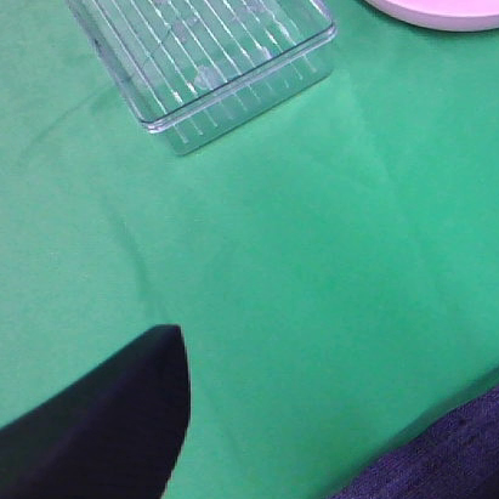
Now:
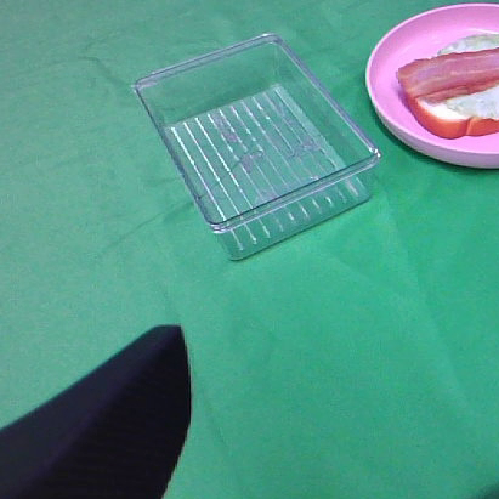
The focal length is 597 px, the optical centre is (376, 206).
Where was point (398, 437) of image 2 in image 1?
[372, 342]
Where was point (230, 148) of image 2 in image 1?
[158, 12]
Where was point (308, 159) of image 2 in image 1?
[254, 25]
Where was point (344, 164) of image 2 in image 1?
[298, 35]
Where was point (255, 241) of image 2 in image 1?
[201, 132]
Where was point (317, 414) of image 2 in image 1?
[285, 323]
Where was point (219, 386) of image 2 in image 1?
[177, 299]
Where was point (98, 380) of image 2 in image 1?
on the gripper
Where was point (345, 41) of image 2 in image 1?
out of view
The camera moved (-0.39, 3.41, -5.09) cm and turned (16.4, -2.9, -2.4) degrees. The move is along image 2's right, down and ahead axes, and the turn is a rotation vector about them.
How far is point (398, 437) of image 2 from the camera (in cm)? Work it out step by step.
In image 1: (372, 342)
Lens distortion: small
With the camera's turn undone = (372, 342) rotated by (-16.4, 2.9, 2.4) degrees = (393, 541)
Parallax in y = 541 - 437 = 104 px
Pixels from centre = 541 - 206 = 335 px
Depth = (focal length * move down - pixels from centre * move ahead) / parallax = (597 * 3.41 - 335 * (-5.09)) / 104 = (2035.77 - (-1705.15)) / 104 = 3740.92 / 104 = 36.0 cm
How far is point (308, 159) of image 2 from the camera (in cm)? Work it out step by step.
In image 1: (254, 25)
Lens distortion: small
With the camera's turn undone = (254, 25) rotated by (-16.4, 2.9, 2.4) degrees = (294, 198)
Parallax in y = 198 - 159 = 39 px
Pixels from centre = 198 - 206 = -8 px
Depth = (focal length * move down - pixels from centre * move ahead) / parallax = (597 * 3.41 - (-8) * (-5.09)) / 39 = (2035.77 - 40.72) / 39 = 1995.05 / 39 = 51.2 cm
